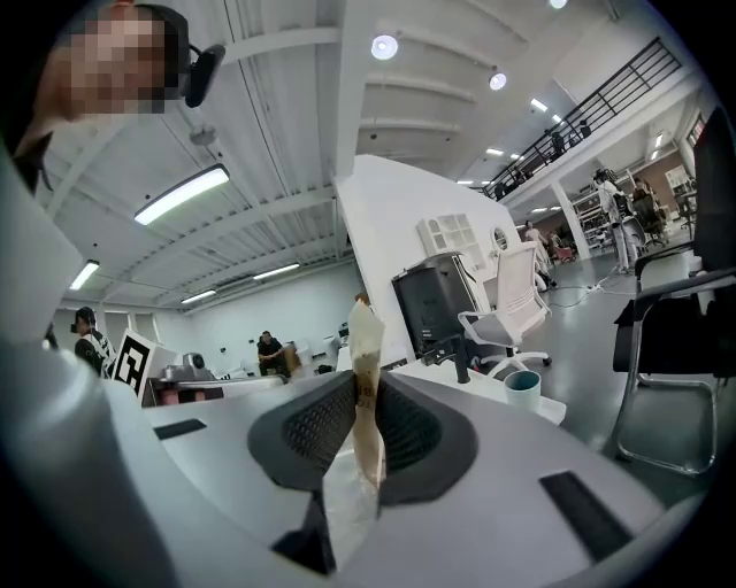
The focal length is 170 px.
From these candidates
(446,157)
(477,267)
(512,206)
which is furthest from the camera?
(446,157)

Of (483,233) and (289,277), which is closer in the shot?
(483,233)

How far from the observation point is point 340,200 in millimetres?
1823

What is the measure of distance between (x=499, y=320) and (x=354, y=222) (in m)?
1.601

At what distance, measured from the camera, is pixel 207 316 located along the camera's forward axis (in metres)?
4.242

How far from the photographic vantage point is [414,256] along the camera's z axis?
275.9 centimetres

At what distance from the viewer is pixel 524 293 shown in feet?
2.888

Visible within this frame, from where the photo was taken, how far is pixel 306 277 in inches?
194.36

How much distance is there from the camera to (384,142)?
15.884ft

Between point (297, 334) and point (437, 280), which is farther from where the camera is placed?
point (297, 334)

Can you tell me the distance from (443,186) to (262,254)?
421.0cm

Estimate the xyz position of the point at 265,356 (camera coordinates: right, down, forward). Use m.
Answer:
(-2.346, 1.537, 3.486)

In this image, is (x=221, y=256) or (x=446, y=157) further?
(x=446, y=157)

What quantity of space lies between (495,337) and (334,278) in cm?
456.7

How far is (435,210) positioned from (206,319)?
6.829 meters

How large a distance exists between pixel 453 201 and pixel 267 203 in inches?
131.63

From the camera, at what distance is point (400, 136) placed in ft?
15.358

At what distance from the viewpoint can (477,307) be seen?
4.635 feet

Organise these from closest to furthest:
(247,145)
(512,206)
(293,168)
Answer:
(247,145) → (293,168) → (512,206)

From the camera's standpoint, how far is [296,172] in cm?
183.4

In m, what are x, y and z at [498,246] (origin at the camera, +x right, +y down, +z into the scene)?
(2.735, -0.903, 3.114)

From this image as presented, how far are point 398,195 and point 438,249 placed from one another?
4.066 ft

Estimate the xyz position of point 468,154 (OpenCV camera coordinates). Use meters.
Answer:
(3.717, -5.007, 4.972)
